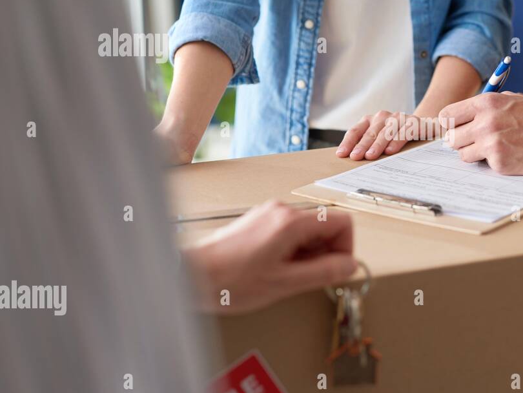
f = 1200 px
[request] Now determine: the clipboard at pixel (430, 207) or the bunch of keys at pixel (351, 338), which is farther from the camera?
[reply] clipboard
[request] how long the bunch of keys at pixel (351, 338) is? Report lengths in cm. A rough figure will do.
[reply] 9
